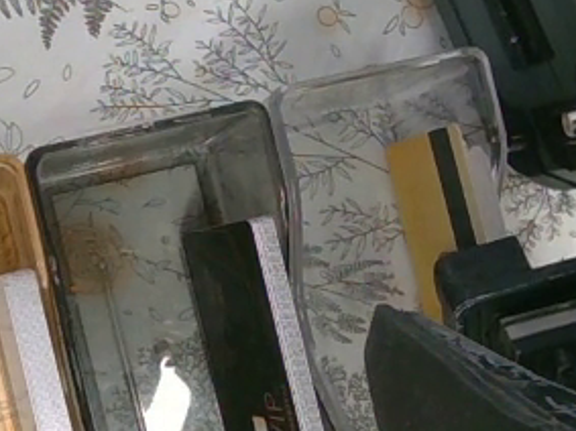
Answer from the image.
The scene depth at pixel [540, 125] is 341 millimetres.
Of the two, pixel [84, 120] and pixel [41, 299], the farther is pixel [84, 120].
The estimated distance from pixel [540, 125] to pixel [355, 358] is 113 millimetres.
